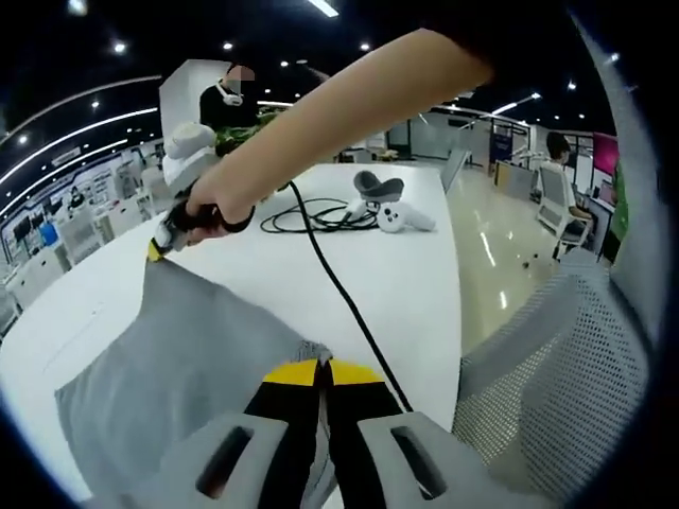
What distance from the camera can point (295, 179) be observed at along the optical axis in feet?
3.63

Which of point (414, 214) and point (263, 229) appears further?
point (263, 229)

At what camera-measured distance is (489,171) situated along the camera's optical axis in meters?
4.82

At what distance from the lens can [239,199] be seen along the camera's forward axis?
0.607 ft

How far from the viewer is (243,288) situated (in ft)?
1.11

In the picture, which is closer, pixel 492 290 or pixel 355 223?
pixel 355 223

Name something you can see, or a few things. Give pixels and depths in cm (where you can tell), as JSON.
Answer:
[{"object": "grey mesh chair", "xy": [552, 361]}, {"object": "black cable", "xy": [340, 286]}, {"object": "grey towel", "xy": [180, 371], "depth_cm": 18.6}, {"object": "white table", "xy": [403, 286], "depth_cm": 32.6}]

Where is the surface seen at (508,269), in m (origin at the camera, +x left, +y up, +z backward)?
(-1.747, -0.121, -1.728)

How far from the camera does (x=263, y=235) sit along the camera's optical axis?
51.1 centimetres

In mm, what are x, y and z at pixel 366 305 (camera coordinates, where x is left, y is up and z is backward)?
(-46, -65, -296)

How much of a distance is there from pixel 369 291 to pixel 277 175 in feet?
0.71

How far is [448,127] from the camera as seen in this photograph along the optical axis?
4851mm

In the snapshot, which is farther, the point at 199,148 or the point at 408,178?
the point at 408,178

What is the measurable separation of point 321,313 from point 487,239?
276.2cm

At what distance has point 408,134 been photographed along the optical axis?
17.563 feet

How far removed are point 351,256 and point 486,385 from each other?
1.014 ft

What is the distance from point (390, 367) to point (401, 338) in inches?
1.69

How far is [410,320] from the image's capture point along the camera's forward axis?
0.873ft
